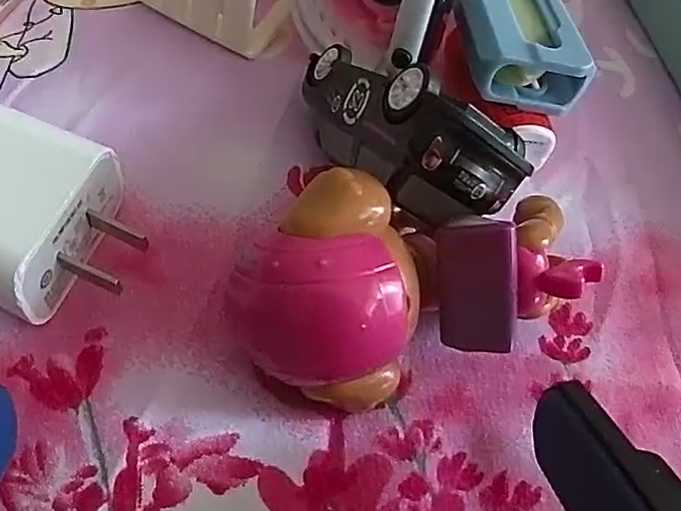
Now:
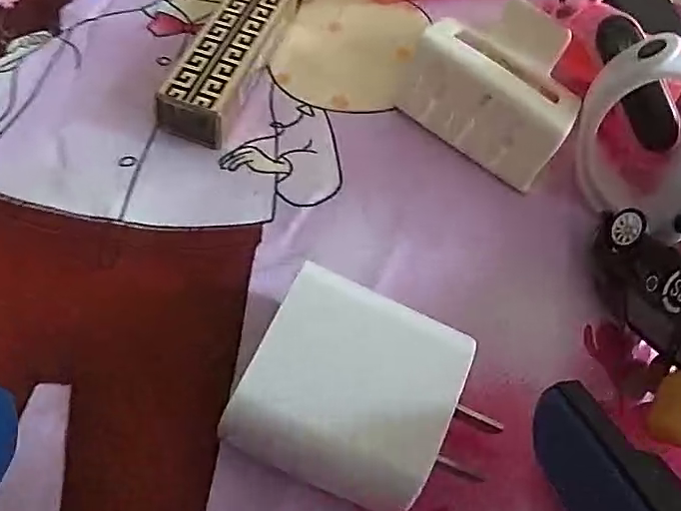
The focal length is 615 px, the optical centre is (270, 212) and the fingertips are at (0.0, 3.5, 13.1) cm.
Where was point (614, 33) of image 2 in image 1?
out of view
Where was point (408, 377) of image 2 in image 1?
[31, 176]
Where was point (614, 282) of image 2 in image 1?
[317, 119]
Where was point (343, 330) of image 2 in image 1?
out of view
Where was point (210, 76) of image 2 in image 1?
out of view
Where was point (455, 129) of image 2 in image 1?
[181, 8]
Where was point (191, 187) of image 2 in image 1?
out of view
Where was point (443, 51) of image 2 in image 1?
out of view
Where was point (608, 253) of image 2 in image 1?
[310, 92]
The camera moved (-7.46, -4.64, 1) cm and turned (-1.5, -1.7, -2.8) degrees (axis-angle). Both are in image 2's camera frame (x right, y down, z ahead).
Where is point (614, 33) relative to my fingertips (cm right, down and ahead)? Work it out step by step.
Same point in image 1: out of view, so can't triangulate
Depth by eye ≈ 15.5 cm
Right of the camera ≈ 10.1 cm
Down from the camera ≈ -5.3 cm
Offset = (right, down, depth) - fingertips = (10.1, -5.3, 15.5) - (0.0, 3.5, 13.1) = (10.1, -8.8, 2.4) cm
Between the fingers? no
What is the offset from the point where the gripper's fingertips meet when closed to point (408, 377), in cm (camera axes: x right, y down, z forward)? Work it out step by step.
Same point in image 1: (31, 176)
Lens distortion: small
With the camera's turn undone = (31, 176) rotated by (1.5, 1.7, 2.8) degrees = (54, 149)
Shift in x = 54 - 408 = -354 px
Pixels from centre = 54 - 270 = -216 px
Depth = (focal length × move right - pixels from centre × move ahead) / shift = (615 × (-7.46) - (-216) × 1) / (-354) = (-4587.9 - (-216)) / (-354) = -4371.9 / (-354) = 12.3 cm
Right of the camera ≈ 2.9 cm
Down from the camera ≈ 3.5 cm
Offset = (right, down, depth) - fingertips = (2.9, 3.5, 12.3) - (0.0, 3.5, 13.1) = (2.9, 0.0, -0.8) cm
Between the fingers? maybe
